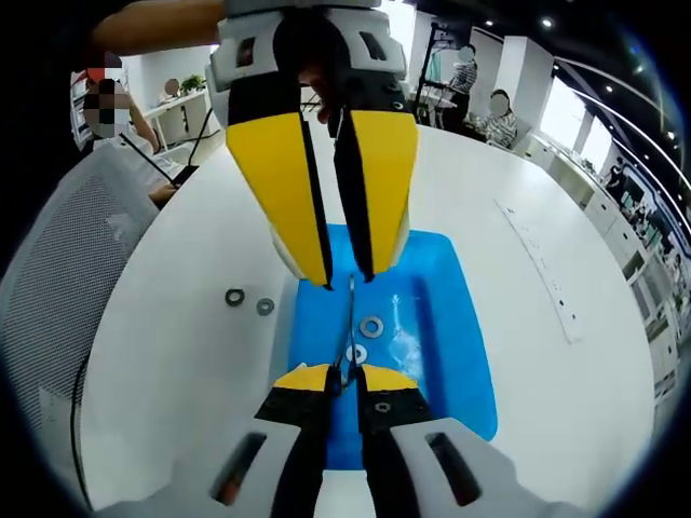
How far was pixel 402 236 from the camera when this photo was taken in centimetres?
6.3

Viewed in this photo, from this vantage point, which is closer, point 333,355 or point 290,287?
point 333,355

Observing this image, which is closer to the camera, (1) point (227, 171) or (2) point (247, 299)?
(2) point (247, 299)

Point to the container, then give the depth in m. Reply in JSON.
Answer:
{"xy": [437, 325], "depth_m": 0.178}

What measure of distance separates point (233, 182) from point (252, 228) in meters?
0.125

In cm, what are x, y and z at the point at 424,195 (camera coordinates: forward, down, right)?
(32.7, -10.5, 12.0)

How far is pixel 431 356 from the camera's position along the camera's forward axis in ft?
0.543

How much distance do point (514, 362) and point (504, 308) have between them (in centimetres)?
6.3

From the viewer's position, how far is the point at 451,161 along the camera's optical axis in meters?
0.447

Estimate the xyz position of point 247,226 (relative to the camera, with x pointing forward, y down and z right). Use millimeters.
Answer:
(249, -44, -117)

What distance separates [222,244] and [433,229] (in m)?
0.254

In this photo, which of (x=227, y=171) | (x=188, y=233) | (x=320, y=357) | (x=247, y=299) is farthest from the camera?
(x=227, y=171)

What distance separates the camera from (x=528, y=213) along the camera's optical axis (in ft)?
1.161

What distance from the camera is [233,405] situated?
0.129m

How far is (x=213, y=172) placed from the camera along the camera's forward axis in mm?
336

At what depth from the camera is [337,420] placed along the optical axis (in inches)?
5.16

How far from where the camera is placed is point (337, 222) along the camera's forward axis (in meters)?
0.265

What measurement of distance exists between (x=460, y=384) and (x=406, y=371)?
0.144 ft
